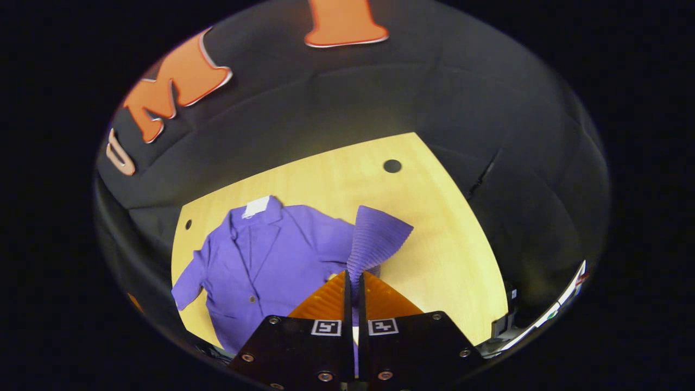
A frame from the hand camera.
Q: Q: distance between the surface at (302,136) and the white tag seen at (256,207)? Use cm. No need to be exact. Number only.
A: 27
Q: Next, the distance between the surface at (472,169) and the purple jacket seen at (271,255). Use cm. No need to be exact. Number only.
A: 80
Q: The wooden table seen at (434,239) — depth? Use cm. No need to be exact. Number only.
A: 33
Q: is the camera less than 20 cm away from the white tag seen at (256,207)
True or false?
A: False.
